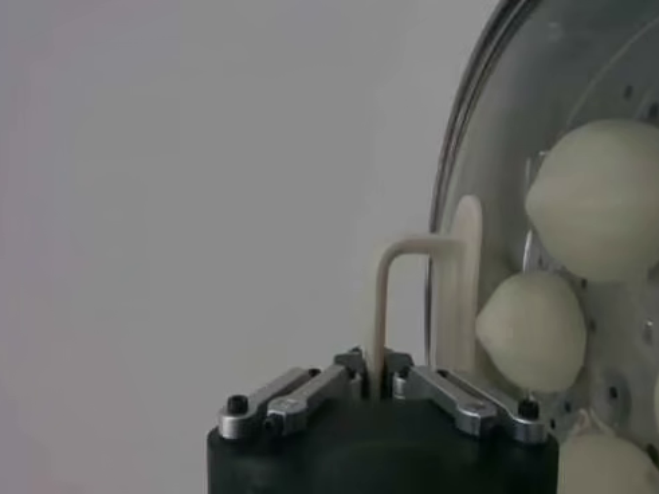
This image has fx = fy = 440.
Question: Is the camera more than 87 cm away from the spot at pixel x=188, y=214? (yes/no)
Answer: no

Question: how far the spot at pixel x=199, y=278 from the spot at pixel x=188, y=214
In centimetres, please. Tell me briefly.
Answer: Best guess: 7.5 cm.

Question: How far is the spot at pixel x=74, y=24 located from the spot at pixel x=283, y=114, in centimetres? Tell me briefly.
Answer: Best guess: 25.3 cm.

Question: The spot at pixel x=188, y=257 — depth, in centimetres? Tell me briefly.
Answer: Depth: 51.6 cm.

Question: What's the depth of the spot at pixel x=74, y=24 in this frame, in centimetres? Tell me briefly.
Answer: About 50.5 cm.

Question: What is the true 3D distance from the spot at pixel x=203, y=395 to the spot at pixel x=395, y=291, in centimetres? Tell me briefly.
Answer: Straight line: 25.4 cm.

